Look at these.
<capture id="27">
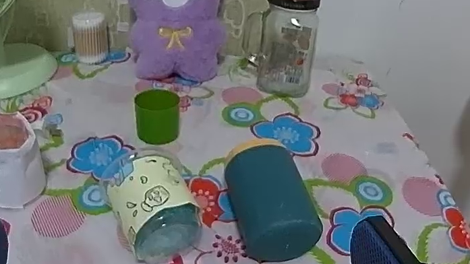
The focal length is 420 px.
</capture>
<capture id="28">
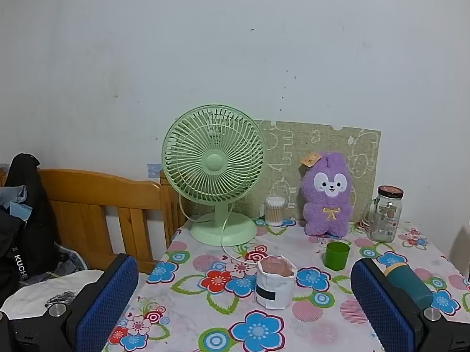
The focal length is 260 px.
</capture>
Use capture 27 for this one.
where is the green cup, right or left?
left
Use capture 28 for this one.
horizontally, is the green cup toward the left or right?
right
